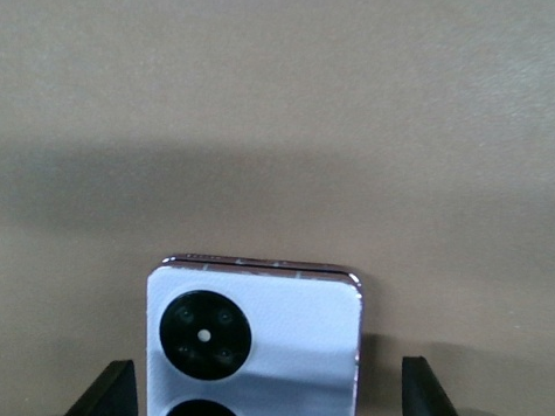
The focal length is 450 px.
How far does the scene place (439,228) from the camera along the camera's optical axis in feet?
0.486

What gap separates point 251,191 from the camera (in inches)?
6.17

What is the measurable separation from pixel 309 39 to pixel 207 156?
52mm

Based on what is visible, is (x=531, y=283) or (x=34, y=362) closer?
(x=531, y=283)

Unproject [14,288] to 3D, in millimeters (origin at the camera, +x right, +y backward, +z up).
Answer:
(-100, -177, -31)

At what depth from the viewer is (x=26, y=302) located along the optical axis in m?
0.177

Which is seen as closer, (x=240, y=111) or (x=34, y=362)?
(x=240, y=111)

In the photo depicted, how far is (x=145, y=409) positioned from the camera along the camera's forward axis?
174 mm

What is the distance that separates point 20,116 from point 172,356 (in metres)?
0.102

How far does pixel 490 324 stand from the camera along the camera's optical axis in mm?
150

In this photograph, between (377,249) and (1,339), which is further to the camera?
(1,339)

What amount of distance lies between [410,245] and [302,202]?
3.9cm

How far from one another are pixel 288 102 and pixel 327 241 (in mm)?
49

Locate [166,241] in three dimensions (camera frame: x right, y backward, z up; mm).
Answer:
(-40, -164, -12)

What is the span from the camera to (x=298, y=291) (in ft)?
0.468

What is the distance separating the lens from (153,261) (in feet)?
0.546

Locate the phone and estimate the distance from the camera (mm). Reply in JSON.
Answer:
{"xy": [256, 382], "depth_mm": 148}

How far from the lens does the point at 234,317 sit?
145 mm
